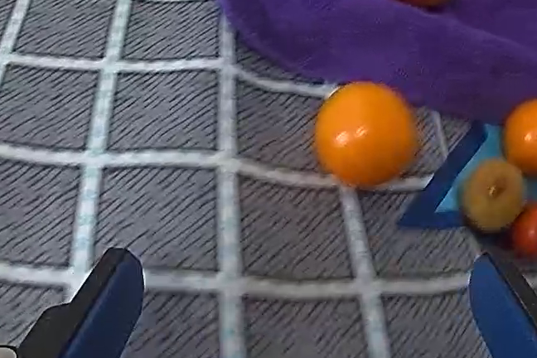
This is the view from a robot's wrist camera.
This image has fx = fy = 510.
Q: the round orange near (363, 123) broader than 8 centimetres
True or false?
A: False.
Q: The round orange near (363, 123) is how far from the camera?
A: 15.6 centimetres.
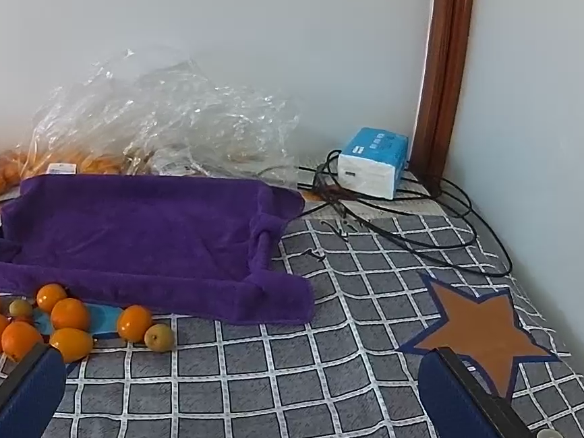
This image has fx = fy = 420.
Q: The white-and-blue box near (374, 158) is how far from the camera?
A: 57.6 centimetres.
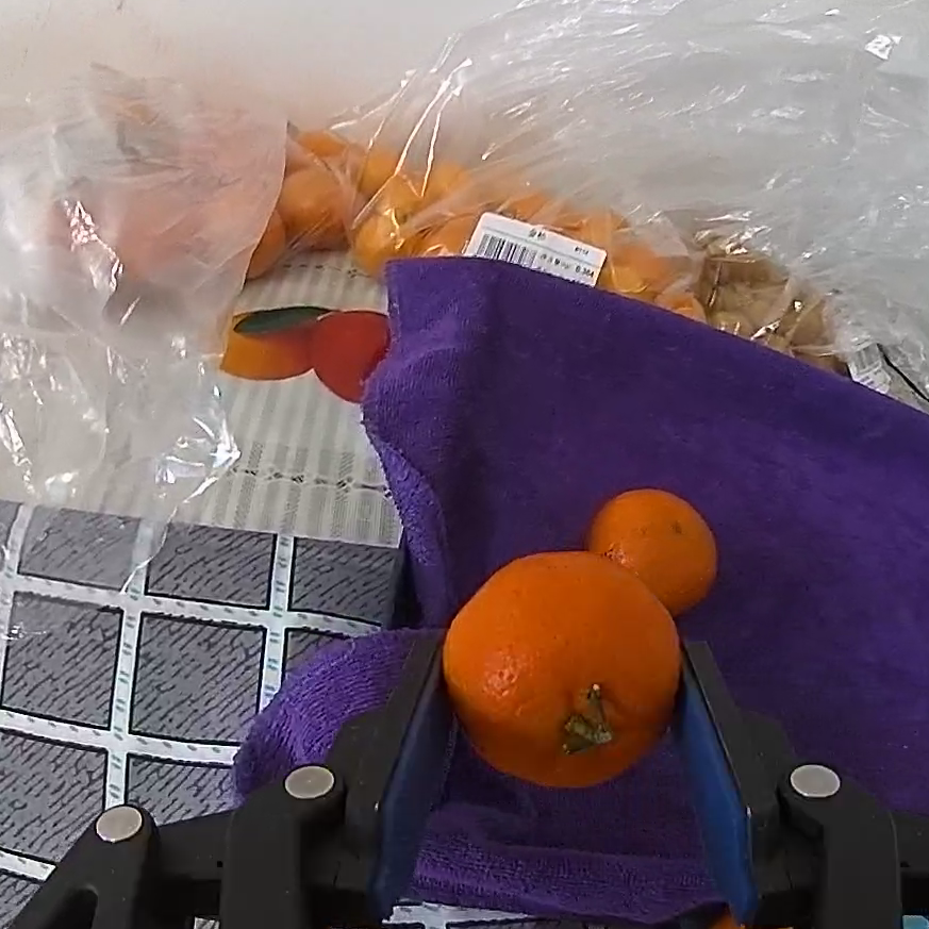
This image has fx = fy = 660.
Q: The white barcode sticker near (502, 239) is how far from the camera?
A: 26.1 centimetres.
